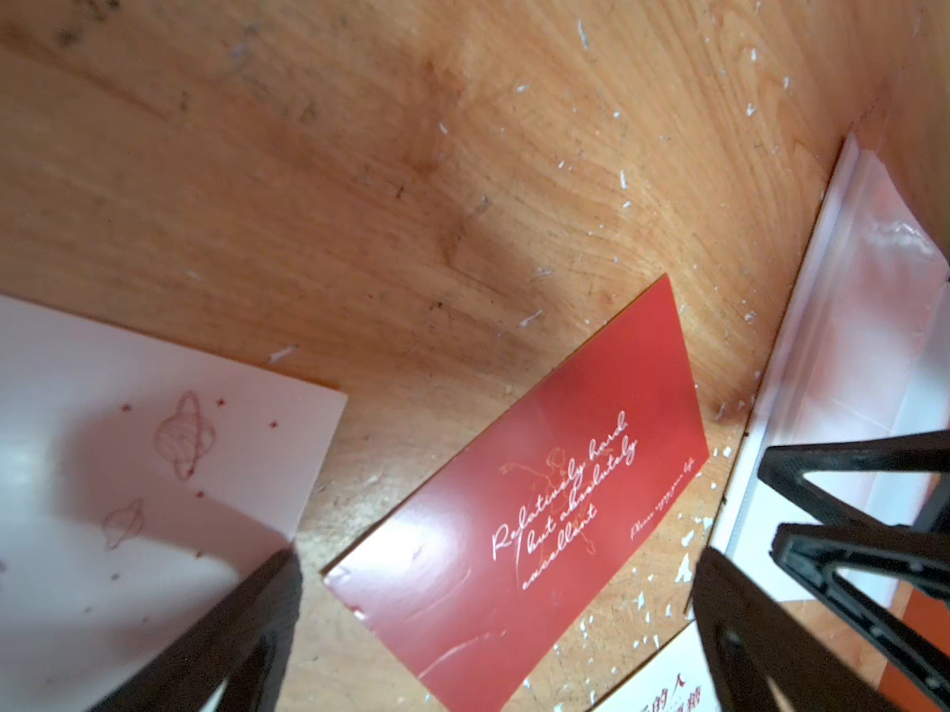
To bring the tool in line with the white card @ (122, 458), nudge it left.
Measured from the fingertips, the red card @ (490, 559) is 3 centimetres away.
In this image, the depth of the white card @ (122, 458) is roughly 7 centimetres.
